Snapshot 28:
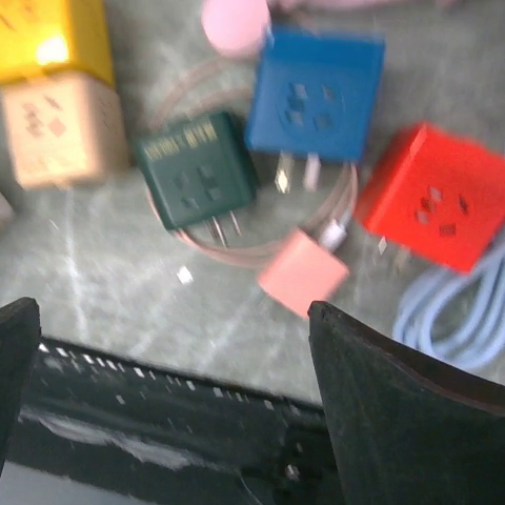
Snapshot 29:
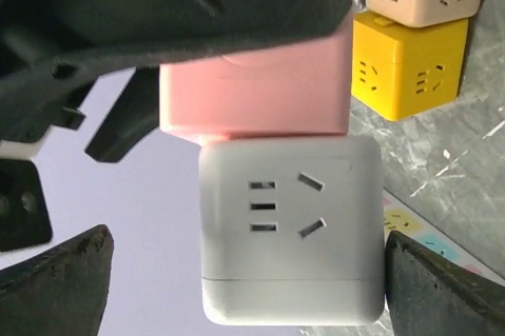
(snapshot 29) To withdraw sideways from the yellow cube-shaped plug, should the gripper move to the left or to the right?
left
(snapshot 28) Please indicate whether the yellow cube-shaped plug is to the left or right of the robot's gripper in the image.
left
